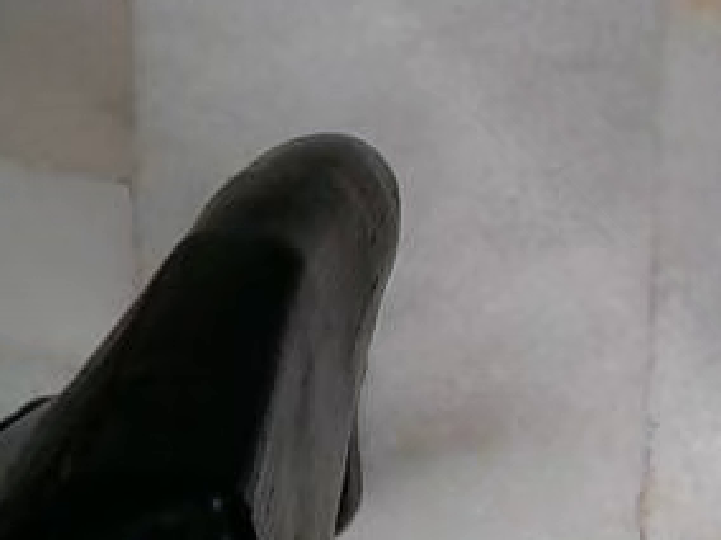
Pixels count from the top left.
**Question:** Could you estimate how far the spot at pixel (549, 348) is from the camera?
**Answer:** Approximately 676 mm

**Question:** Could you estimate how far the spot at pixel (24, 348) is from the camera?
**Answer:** Approximately 684 mm

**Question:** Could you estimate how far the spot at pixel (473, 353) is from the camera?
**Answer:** Approximately 678 mm

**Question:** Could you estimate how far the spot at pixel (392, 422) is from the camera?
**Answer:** Approximately 688 mm

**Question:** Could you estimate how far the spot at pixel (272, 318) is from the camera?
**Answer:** Approximately 70 mm

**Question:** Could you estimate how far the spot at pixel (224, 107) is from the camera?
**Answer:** Approximately 650 mm

